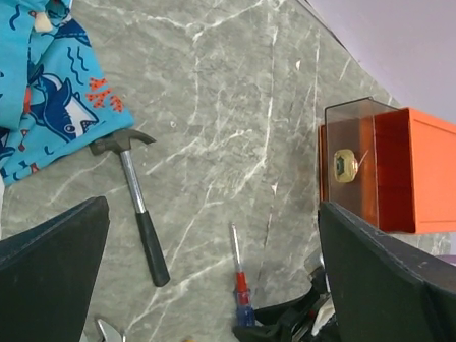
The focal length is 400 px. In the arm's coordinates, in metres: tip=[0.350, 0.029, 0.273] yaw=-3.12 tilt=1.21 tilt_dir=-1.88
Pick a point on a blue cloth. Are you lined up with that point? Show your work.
Blue cloth: at (52, 102)
Where the gripper would land if lowered straight down: (26, 224)
Gap right in the picture ≈ 0.007 m
Gap up in the picture ≈ 0.109 m
Picture right, in the arm's axes = (cos(yaw), sin(yaw)) = (cos(-3.12), sin(-3.12)) = (-1.000, -0.022)
Picture up, in the arm's axes = (-sin(yaw), cos(yaw)) = (0.022, -1.000)
Move = gap right * picture right + gap up * picture up = 0.007 * (-1.000, -0.022) + 0.109 * (0.022, -1.000) = (-0.005, -0.109) m
Target = tip + move = (0.350, 0.029) + (-0.005, -0.109) = (0.345, -0.080) m
Distance to move = sqrt((-0.005)^2 + (-0.109)^2) = 0.109 m
Lined up (within 0.02 m)? 0.109 >= 0.02, so no
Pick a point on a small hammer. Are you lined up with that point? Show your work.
Small hammer: at (118, 143)
Where the gripper would land if lowered straight down: (26, 224)
Gap right in the picture ≈ 0.072 m
Gap up in the picture ≈ 0.081 m
Picture right, in the arm's axes = (cos(yaw), sin(yaw)) = (cos(-3.12), sin(-3.12)) = (-1.000, -0.022)
Picture up, in the arm's axes = (-sin(yaw), cos(yaw)) = (0.022, -1.000)
Move = gap right * picture right + gap up * picture up = 0.072 * (-1.000, -0.022) + 0.081 * (0.022, -1.000) = (-0.070, -0.083) m
Target = tip + move = (0.350, 0.029) + (-0.070, -0.083) = (0.280, -0.054) m
Distance to move = sqrt((-0.070)^2 + (-0.083)^2) = 0.109 m
Lined up (within 0.02 m)? 0.109 >= 0.02, so no
